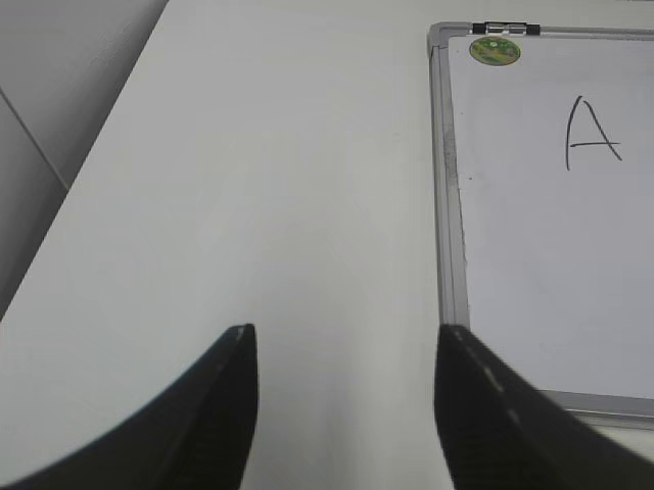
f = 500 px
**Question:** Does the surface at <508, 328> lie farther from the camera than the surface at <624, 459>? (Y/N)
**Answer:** Y.

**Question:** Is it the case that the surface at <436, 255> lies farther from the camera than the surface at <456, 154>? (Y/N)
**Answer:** N.

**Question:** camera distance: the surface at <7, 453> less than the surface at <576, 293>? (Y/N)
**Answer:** Y.

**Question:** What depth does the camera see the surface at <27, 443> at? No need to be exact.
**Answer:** About 333 millimetres.

